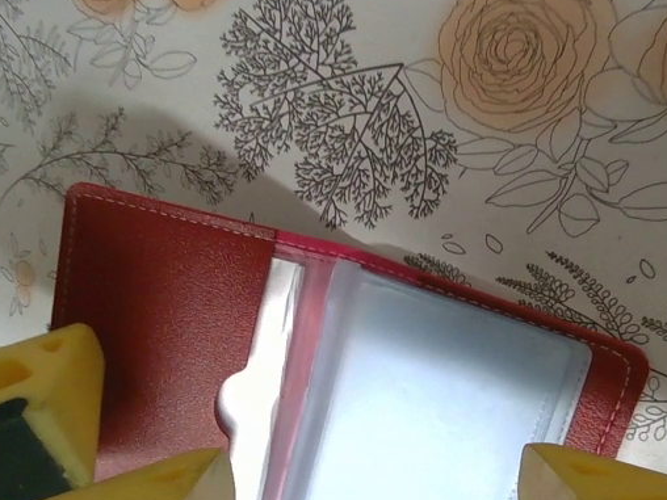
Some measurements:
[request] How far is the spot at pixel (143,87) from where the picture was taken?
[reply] approximately 18 cm
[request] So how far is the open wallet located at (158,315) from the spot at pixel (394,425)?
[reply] approximately 7 cm
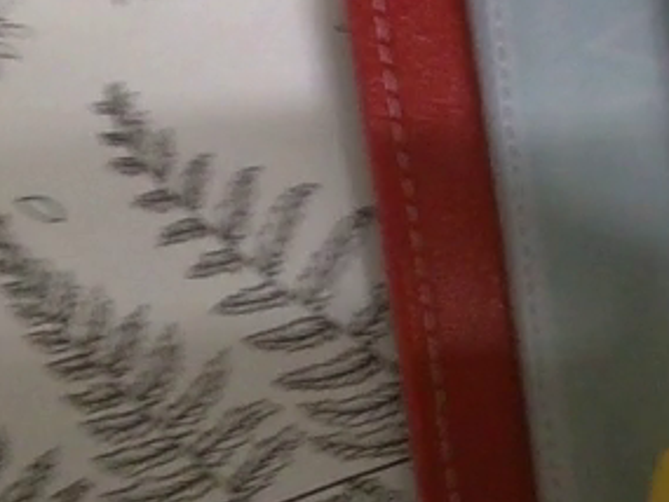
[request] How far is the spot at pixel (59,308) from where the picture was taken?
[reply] approximately 10 cm
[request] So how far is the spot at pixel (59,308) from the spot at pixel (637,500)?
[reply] approximately 7 cm
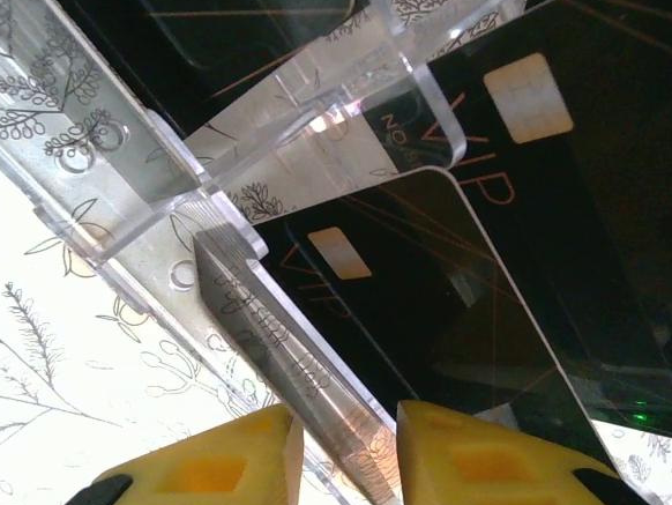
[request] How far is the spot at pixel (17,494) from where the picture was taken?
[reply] approximately 11 cm
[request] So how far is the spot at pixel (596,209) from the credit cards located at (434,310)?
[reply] approximately 3 cm
